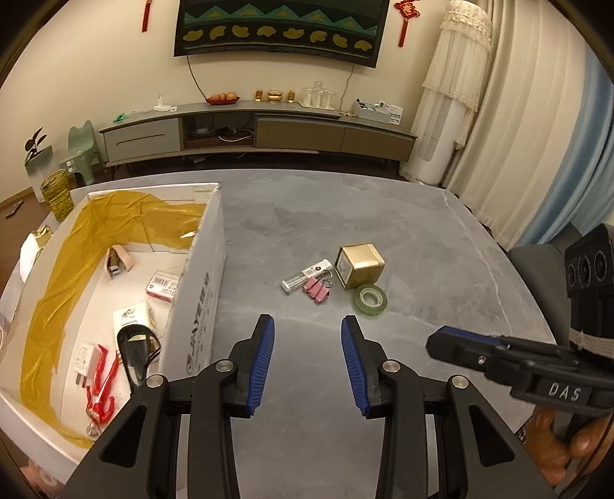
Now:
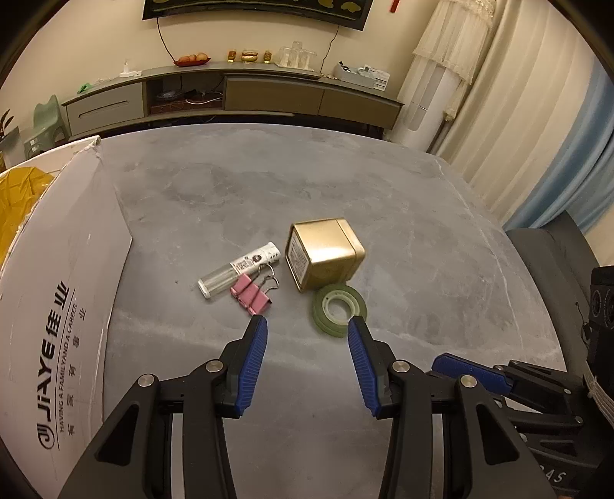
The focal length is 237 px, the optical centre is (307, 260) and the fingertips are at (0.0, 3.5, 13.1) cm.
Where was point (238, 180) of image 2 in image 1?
[296, 218]
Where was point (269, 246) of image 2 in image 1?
[324, 261]
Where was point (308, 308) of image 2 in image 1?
[350, 298]
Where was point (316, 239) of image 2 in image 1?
[356, 256]
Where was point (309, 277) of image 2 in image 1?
[351, 279]
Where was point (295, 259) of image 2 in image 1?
[342, 268]
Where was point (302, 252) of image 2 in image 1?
[347, 263]
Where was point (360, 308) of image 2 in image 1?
[383, 299]
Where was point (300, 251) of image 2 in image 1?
[346, 262]
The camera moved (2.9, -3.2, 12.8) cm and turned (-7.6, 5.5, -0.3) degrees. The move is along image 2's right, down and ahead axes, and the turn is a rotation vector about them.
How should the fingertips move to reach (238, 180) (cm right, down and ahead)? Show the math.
Same point in image 1: (296, 218)
Lens distortion: too large to triangulate
Estimated depth ≈ 28.9 cm
Right of the camera ≈ -9.1 cm
Down from the camera ≈ -10.5 cm
Offset = (right, down, depth) - fingertips = (-9.1, -10.5, 28.9) - (0.0, 3.5, 13.1) = (-9.1, -14.0, 15.8) cm
If I closed now, would that point be between the fingertips? no
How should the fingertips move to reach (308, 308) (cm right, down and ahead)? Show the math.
Same point in image 1: (350, 298)
Lens distortion: small
With the camera's turn undone = (350, 298) rotated by (7.6, -5.5, 0.3) degrees = (326, 266)
Shift in y = 266 - 308 = -42 px
Pixels from centre = 266 - 260 = 6 px
Depth = (focal length · move down - pixels from centre · move ahead) / shift = (237 · (-3.2) - 6 · 12.8) / (-42) = (-758.4 - 76.8) / (-42) = -835.2 / (-42) = 19.9 cm
Right of the camera = (x - centre x) · depth / focal length = (308 - 307) · 19.9 / 237 = 0.1 cm
Down from the camera = (y - centre y) · depth / focal length = (308 - 260) · 19.9 / 237 = 4.0 cm
Offset = (right, down, depth) - fingertips = (0.1, 4.0, 19.9) - (0.0, 3.5, 13.1) = (0.1, 0.5, 6.8) cm
If I closed now, would that point be between the fingertips? no
